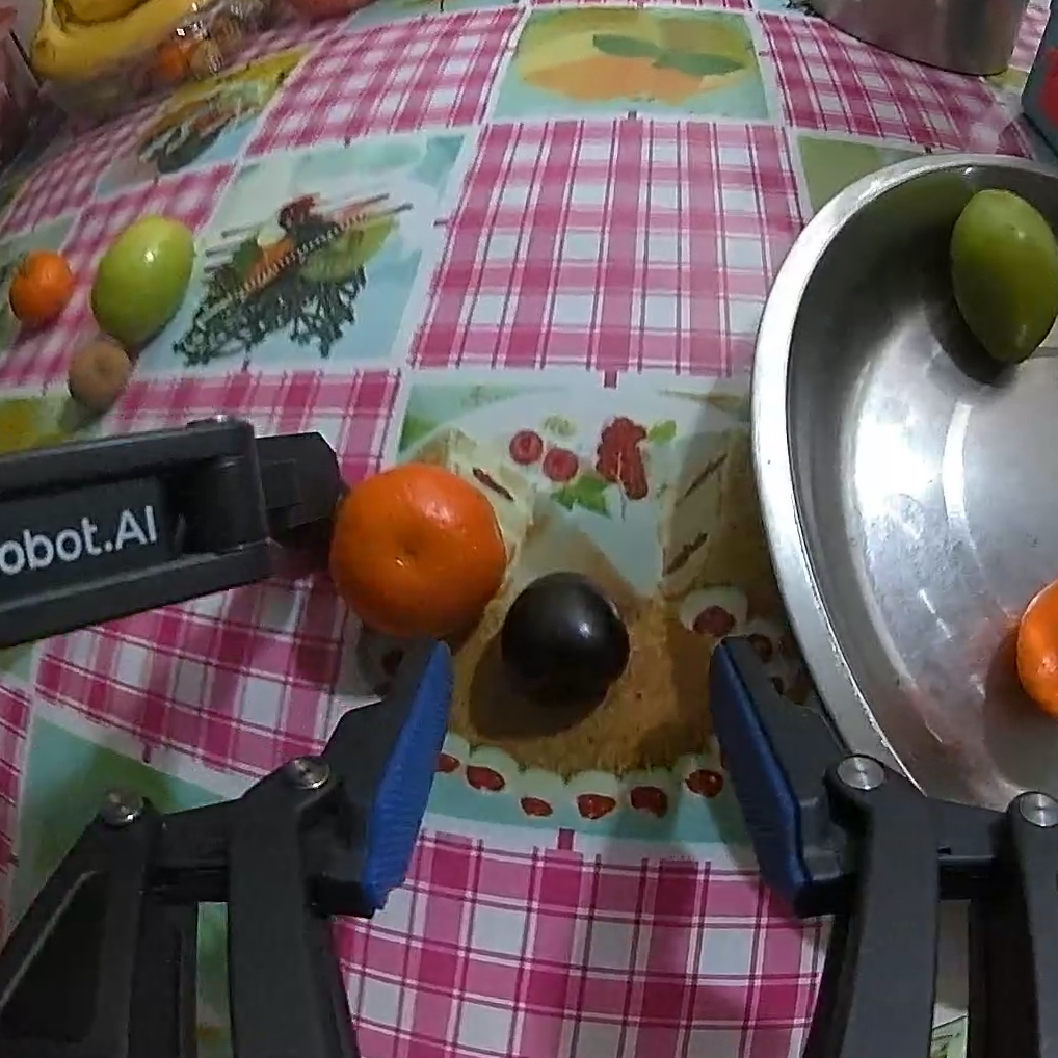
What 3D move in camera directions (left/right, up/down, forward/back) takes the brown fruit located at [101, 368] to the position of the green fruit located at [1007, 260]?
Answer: 11.7in to the right, 0.8in up and 1.6in back
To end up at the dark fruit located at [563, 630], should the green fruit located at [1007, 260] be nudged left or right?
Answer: left
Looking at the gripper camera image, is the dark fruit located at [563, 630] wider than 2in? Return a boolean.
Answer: false
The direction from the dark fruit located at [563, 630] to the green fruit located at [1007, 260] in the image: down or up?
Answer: up
